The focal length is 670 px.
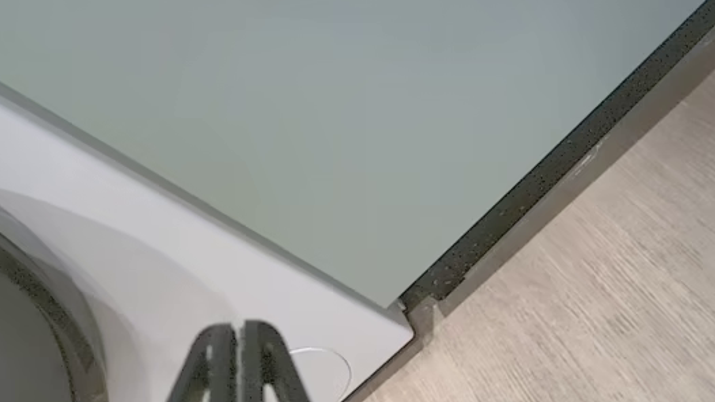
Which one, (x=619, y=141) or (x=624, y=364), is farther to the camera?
(x=619, y=141)

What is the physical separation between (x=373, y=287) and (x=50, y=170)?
0.294 metres

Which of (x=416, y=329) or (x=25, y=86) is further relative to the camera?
(x=416, y=329)

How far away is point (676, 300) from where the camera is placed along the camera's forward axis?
21.47 inches

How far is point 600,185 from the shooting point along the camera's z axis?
0.649 m

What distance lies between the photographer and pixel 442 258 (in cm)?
61.8

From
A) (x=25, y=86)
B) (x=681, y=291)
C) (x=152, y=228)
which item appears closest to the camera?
(x=25, y=86)

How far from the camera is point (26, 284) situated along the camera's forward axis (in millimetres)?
429

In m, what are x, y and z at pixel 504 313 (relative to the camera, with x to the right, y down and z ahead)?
(0.134, 0.106, 0.642)

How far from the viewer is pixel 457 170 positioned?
56.2 centimetres

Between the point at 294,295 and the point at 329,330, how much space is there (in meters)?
0.062

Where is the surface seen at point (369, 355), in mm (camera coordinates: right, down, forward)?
(11, 151, 650)

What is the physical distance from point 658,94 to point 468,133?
0.180 metres

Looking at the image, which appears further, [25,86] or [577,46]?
[577,46]

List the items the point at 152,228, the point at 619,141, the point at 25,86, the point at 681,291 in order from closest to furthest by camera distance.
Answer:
the point at 25,86, the point at 152,228, the point at 681,291, the point at 619,141

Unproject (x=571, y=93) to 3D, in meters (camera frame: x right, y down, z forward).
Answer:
(0.164, -0.082, 0.562)

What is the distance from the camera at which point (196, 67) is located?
1.430 feet

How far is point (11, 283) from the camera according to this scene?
0.423 meters

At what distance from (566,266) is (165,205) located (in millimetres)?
360

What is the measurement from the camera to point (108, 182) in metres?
0.455

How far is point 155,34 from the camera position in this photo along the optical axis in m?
0.416

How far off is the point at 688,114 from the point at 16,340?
23.14 inches

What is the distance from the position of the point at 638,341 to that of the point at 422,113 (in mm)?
243
